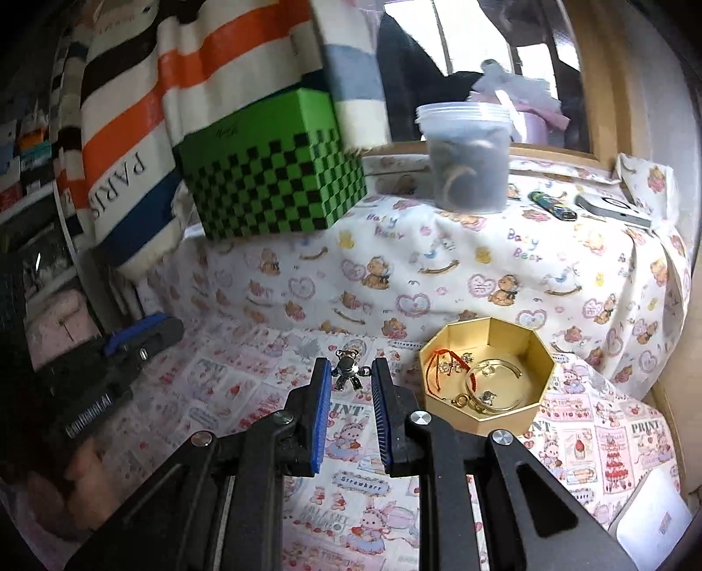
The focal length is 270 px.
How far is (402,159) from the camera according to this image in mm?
305

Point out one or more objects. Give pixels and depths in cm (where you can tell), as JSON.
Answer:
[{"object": "small silver bear charm", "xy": [348, 372], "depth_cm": 12.6}, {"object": "gold octagonal box", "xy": [485, 382], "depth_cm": 22.2}, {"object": "patterned cloth", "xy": [584, 435]}]

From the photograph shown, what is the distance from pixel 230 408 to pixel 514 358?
0.298 metres

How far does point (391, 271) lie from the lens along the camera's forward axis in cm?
26.2

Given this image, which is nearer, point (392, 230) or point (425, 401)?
point (425, 401)

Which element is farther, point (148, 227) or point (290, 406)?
point (148, 227)

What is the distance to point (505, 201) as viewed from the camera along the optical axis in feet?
0.708

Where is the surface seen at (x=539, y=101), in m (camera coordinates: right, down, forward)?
(0.273, -0.283, 0.240)

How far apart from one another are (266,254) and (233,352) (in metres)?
0.133

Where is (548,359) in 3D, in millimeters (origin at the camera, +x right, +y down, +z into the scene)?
(170, 55, 182)

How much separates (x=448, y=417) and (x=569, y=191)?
0.965 ft

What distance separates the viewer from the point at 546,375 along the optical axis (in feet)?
0.598

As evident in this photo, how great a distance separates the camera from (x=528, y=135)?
0.283 meters

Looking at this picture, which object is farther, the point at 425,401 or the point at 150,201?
the point at 150,201

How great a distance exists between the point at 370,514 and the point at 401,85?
594 mm

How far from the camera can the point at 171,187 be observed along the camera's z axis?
0.304 m

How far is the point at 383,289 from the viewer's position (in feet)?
0.902

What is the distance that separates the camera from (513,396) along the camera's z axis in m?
0.198
